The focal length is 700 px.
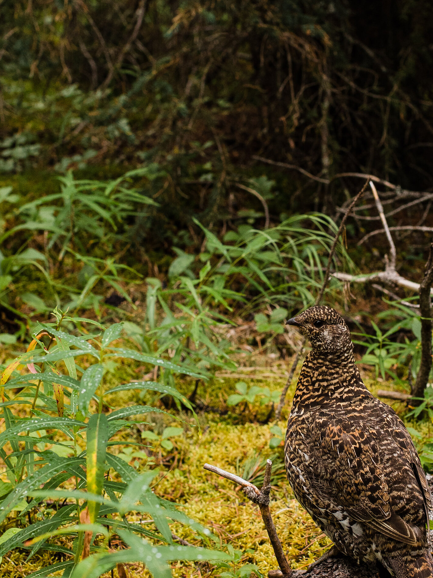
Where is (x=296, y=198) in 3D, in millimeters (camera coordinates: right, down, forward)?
(690, -767, 5977)

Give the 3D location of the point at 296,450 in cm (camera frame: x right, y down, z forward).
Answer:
(36, 73, 310)

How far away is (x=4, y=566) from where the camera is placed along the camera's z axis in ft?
10.1

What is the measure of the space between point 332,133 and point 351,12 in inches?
38.0

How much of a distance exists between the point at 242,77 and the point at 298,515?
3902 mm

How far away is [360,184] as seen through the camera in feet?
20.2

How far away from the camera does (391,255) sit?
468 cm

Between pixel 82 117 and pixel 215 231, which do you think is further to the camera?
pixel 82 117

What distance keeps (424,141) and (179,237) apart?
2.51 m

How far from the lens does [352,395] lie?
129 inches

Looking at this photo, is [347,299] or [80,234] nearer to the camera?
[347,299]

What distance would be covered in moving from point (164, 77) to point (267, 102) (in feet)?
3.02

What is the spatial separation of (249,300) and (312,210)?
1.01 m

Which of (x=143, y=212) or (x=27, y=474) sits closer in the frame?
(x=27, y=474)

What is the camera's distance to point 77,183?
553cm

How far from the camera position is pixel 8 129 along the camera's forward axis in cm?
712

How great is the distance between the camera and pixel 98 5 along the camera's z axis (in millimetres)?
6297

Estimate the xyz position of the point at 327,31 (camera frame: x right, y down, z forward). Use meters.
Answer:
(0.88, -2.01, 5.56)

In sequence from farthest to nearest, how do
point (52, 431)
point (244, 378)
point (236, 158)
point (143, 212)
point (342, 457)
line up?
point (236, 158) → point (143, 212) → point (244, 378) → point (52, 431) → point (342, 457)

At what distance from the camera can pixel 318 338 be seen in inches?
135

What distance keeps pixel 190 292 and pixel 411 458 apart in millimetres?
2135

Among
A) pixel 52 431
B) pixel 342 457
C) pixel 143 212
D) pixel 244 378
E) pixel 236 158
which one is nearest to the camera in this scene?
pixel 342 457

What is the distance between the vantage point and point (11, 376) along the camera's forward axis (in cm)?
292
